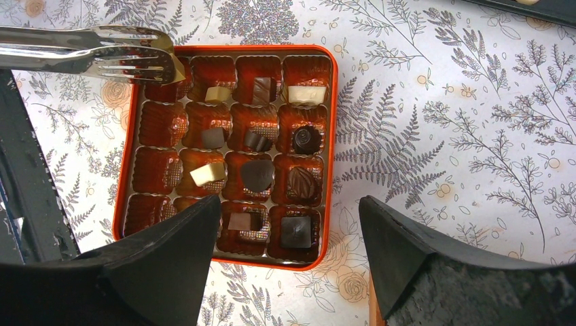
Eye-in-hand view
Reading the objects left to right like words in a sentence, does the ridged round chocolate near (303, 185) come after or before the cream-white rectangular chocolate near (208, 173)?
after
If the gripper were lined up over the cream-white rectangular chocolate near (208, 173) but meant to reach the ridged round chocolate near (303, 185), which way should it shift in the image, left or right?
right
